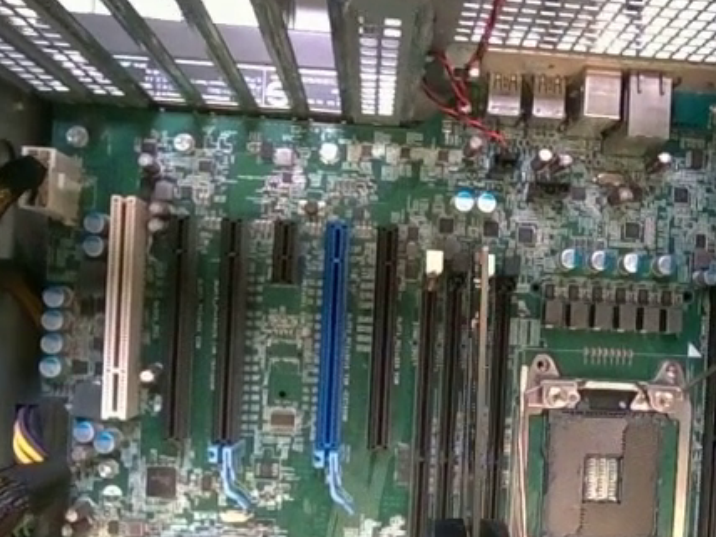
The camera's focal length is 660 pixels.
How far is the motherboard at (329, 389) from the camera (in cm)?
27.2
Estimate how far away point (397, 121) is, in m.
0.266
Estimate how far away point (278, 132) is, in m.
0.269
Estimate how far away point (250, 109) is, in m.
0.262
